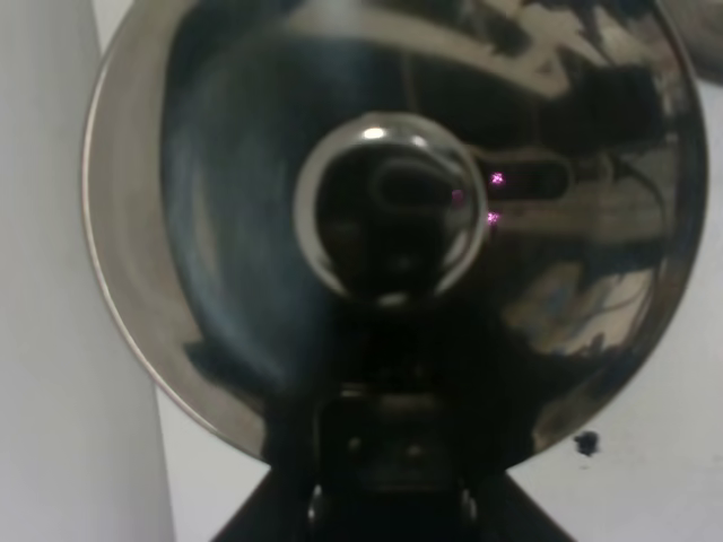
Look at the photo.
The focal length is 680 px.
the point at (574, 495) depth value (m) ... 0.292
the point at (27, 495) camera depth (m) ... 0.408
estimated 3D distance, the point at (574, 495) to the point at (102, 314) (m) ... 0.316
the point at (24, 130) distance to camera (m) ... 0.411
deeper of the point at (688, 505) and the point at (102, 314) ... point at (102, 314)
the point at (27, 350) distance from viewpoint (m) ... 0.411
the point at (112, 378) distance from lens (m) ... 0.460
